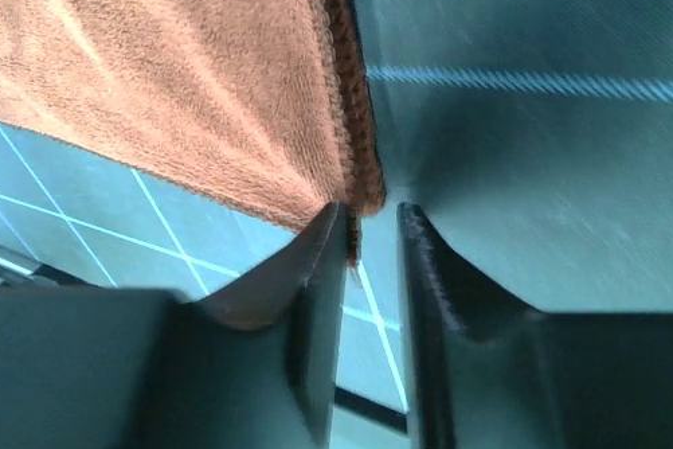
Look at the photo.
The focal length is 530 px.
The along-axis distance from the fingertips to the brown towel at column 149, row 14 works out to 4 cm.
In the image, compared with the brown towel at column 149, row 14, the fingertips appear lower.
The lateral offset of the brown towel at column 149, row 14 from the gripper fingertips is 6 cm to the left.
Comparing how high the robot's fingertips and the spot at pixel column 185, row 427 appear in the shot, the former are higher.
